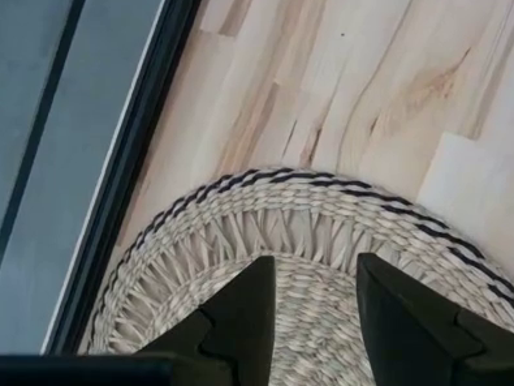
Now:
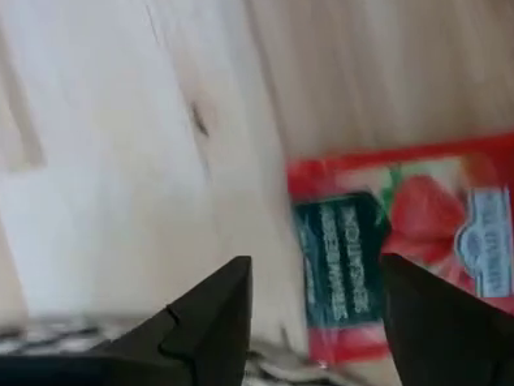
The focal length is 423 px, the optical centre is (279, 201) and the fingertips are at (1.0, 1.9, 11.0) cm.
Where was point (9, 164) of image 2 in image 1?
[459, 129]
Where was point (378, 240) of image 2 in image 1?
out of view
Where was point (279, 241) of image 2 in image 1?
out of view
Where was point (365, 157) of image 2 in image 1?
out of view
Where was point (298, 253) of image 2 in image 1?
out of view
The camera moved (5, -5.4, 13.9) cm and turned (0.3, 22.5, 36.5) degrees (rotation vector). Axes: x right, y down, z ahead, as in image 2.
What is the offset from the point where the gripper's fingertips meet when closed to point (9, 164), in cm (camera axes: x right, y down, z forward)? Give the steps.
Same point in image 1: (459, 129)
Lens distortion: small
Without the rotation = (459, 129) rotated by (-0.3, -22.5, -36.5) degrees = (222, 98)
Parallax in x = 222 - 9 = 213 px
Pixels from centre = 222 - 279 = -57 px
Depth = (focal length · move right - pixels from centre · move ahead) / parallax = (423 · 5 - (-57) · 13.9) / 213 = (2115 - (-792.3)) / 213 = 2907.3 / 213 = 13.6 cm
Right of the camera ≈ -8.8 cm
Down from the camera ≈ -1.2 cm
Offset = (right, down, depth) - fingertips = (-8.8, -1.2, 13.6) - (1.0, 1.9, 11.0) = (-9.8, -3.1, 2.6) cm
If I closed now, would that point be between the fingertips? no
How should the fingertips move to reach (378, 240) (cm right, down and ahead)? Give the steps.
Same point in image 1: out of view, so can't triangulate
Estimated depth ≈ 12.8 cm
Right of the camera = (x - centre x) · depth / focal length = (378 - 279) · 12.8 / 423 = 3.0 cm
Down from the camera = (y - centre y) · depth / focal length = (240 - 201) · 12.8 / 423 = 1.2 cm
Offset = (right, down, depth) - fingertips = (3.0, 1.2, 12.8) - (1.0, 1.9, 11.0) = (2.0, -0.7, 1.8) cm
If I closed now, would that point be between the fingertips? no
